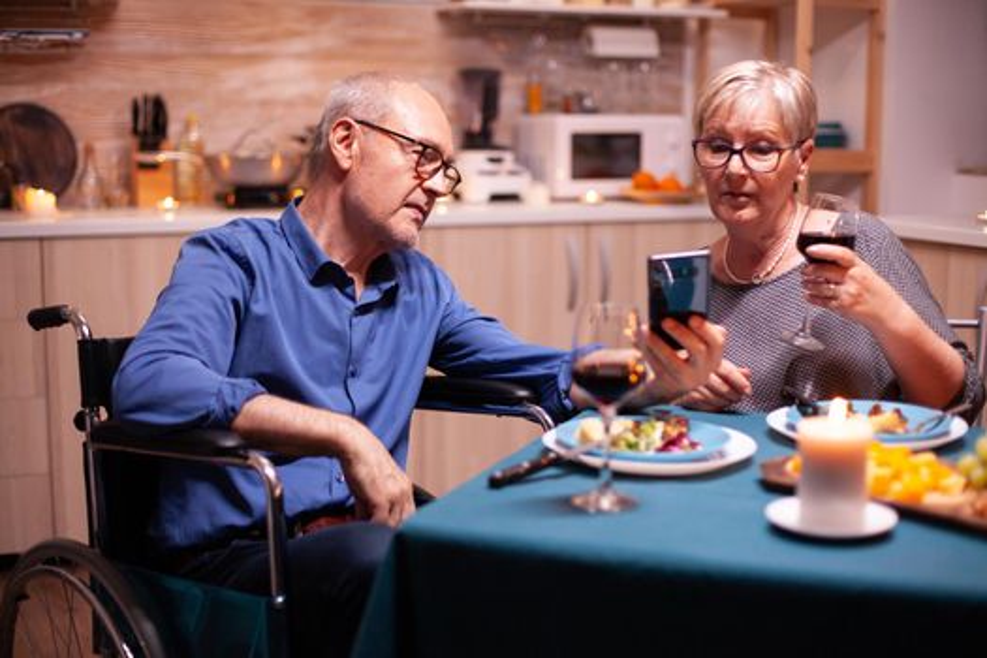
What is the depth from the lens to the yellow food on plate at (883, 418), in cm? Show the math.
Edge pixels: (864, 415), (907, 426)
Actual size across the view: about 5.5 cm
Size in the image = sqrt((907 - 864)^2 + (426 - 415)^2) = 44 px
Focal length: about 1280 px
Depth = focal length * actual size / size in the image = 1280 * 5.5 / 44 = 160.0 cm
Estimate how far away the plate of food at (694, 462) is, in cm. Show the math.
Edge pixels: (541, 440), (755, 454)
Actual size across the view: about 25.5 cm
Size in the image = sqrt((755 - 541)^2 + (454 - 440)^2) = 214 px
Depth = focal length * actual size / size in the image = 1280 * 25.5 / 214 = 152.5 cm
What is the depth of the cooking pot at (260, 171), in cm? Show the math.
Edge pixels: (207, 166), (303, 162)
Actual size across the view: about 29.4 cm
Size in the image = sqrt((303 - 207)^2 + (166 - 162)^2) = 96 px
Depth = focal length * actual size / size in the image = 1280 * 29.4 / 96 = 392.0 cm
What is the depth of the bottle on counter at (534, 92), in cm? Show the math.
Edge pixels: (534, 69), (534, 114)
Actual size across the view: about 15.4 cm
Size in the image = 114 - 69 = 45 px
Depth = focal length * actual size / size in the image = 1280 * 15.4 / 45 = 438.0 cm
